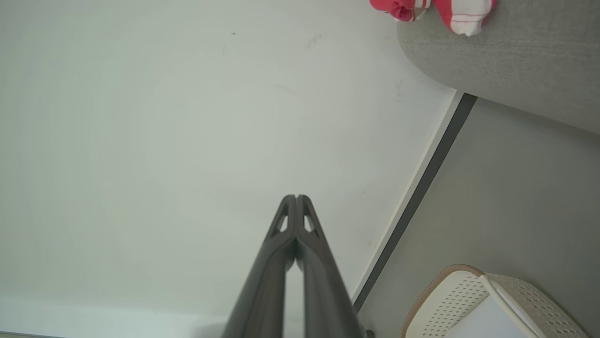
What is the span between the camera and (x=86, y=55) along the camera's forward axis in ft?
1.467

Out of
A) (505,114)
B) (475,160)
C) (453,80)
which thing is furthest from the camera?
(475,160)

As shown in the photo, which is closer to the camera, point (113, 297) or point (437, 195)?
point (437, 195)

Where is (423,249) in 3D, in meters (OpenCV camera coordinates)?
(0.375, 0.188, 0.689)

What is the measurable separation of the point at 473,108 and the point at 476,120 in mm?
38

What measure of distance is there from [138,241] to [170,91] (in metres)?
0.492

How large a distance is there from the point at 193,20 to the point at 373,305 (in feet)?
3.465

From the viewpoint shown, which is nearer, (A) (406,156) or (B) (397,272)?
(A) (406,156)

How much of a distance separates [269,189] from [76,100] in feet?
1.596

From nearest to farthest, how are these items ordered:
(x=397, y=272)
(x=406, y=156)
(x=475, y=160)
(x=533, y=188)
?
1. (x=533, y=188)
2. (x=475, y=160)
3. (x=406, y=156)
4. (x=397, y=272)

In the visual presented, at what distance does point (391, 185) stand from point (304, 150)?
28.7cm

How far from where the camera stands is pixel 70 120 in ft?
1.668

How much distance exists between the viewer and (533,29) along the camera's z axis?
0.156 meters

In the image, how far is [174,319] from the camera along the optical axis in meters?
0.958

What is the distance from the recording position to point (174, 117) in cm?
53.2

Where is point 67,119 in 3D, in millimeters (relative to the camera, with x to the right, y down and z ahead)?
(-536, -157, 506)

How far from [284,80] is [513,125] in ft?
1.646

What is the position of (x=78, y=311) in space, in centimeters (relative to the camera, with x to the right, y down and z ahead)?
(-89.5, 50.6, 87.9)

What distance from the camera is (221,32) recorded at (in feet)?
1.486

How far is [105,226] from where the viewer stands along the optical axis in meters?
0.675

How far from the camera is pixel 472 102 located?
1.848 ft

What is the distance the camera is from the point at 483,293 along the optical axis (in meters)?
0.439
